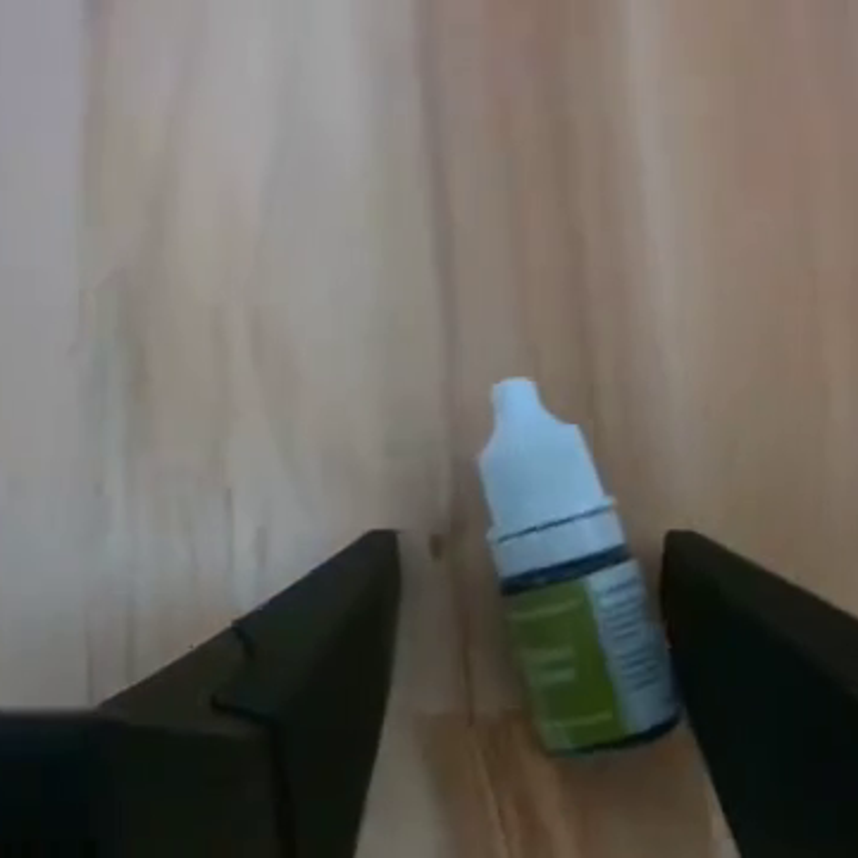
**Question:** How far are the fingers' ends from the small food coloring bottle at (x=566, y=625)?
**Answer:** Looks like 1.6 cm.

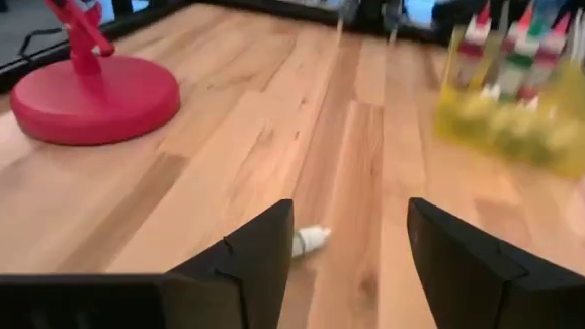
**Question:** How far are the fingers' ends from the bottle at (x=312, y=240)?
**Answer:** Looks like 13.0 cm.

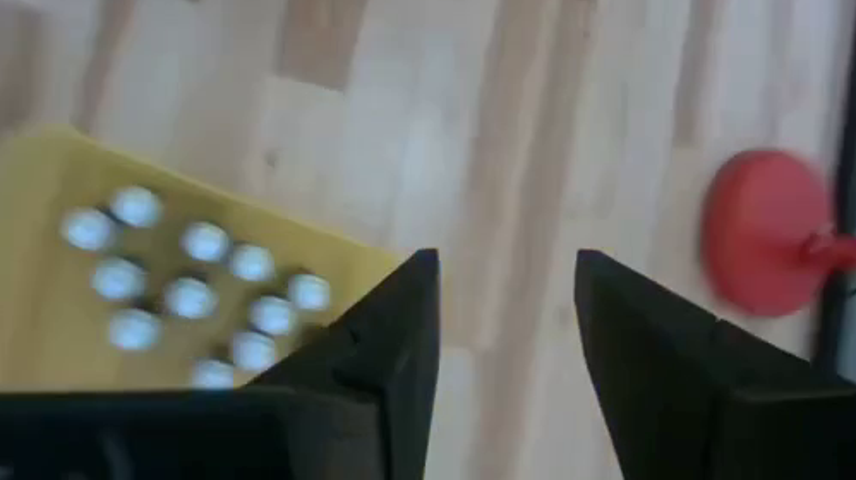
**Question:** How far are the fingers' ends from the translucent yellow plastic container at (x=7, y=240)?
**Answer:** Looks like 27.7 cm.

